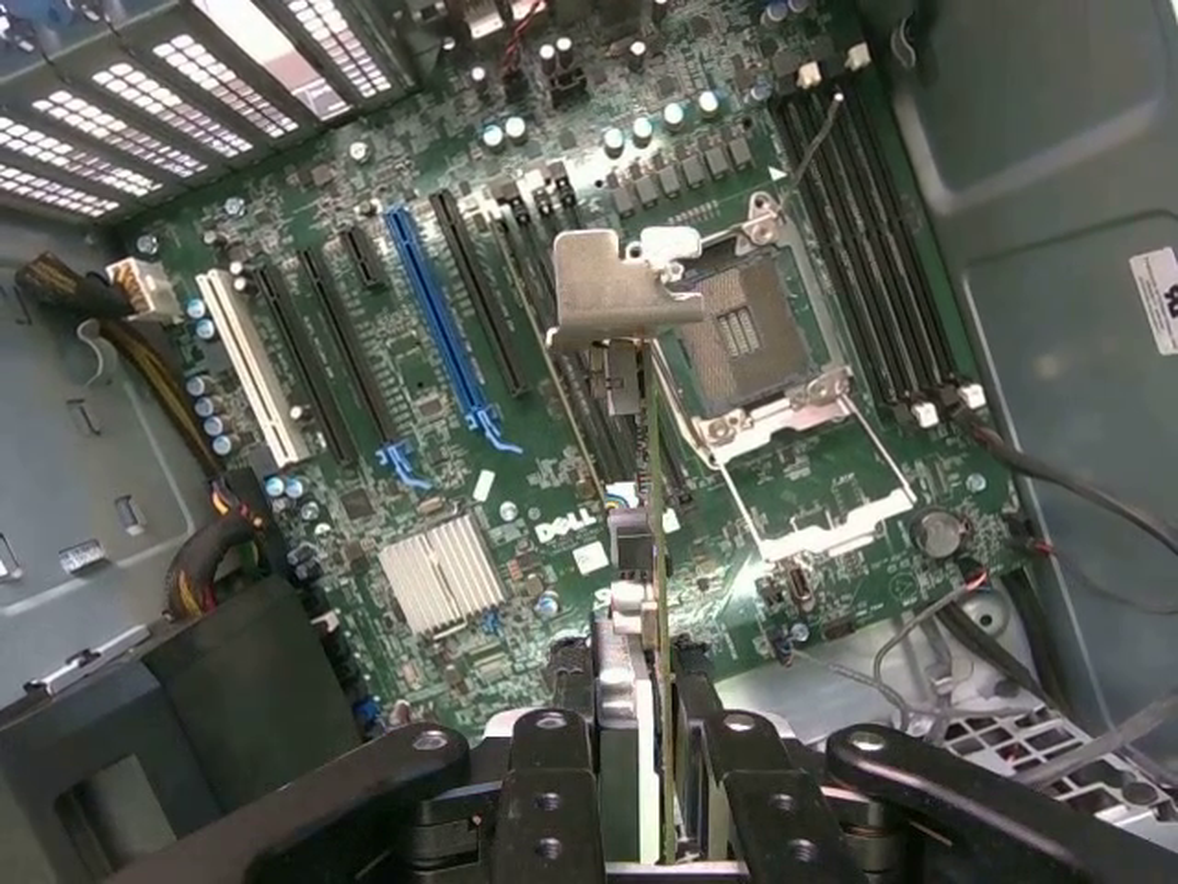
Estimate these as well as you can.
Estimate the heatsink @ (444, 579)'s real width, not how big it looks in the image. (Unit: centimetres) 4.6
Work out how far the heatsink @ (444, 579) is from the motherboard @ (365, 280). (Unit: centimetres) 13.1
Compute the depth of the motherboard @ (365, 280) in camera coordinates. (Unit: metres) 0.302
